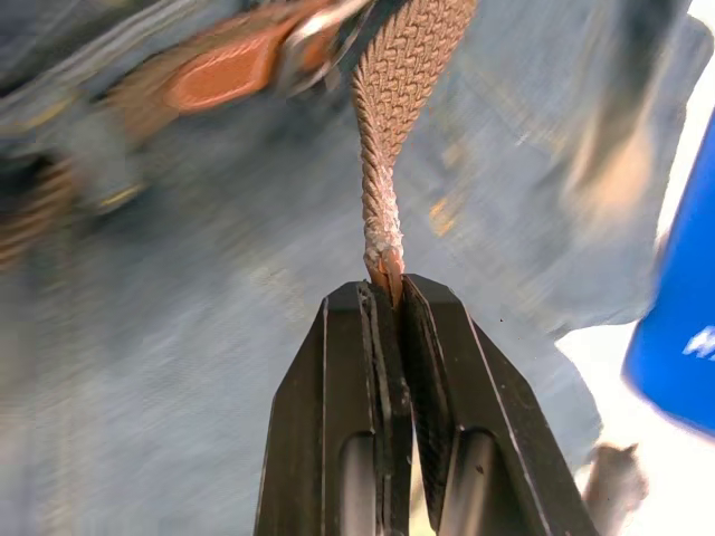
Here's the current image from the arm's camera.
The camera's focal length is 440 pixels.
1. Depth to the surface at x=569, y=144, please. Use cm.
29.1
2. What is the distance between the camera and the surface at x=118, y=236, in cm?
14.1
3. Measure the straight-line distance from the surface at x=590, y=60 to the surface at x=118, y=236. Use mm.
308
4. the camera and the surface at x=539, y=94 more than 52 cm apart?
No
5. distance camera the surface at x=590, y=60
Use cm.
29.3
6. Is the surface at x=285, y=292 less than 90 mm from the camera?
No
